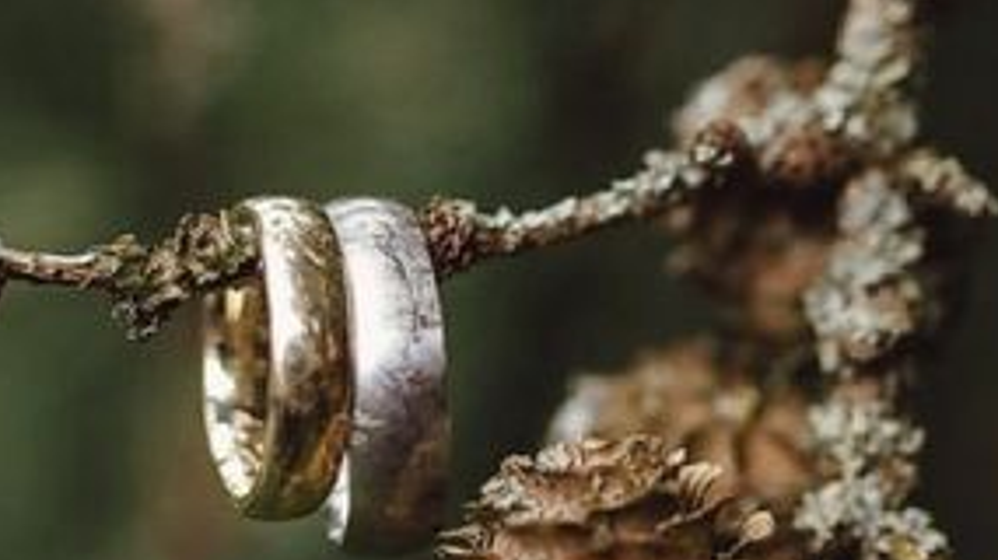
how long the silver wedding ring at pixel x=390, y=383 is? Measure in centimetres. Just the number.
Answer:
2.1
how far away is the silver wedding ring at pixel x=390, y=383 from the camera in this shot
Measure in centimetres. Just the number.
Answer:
19.5
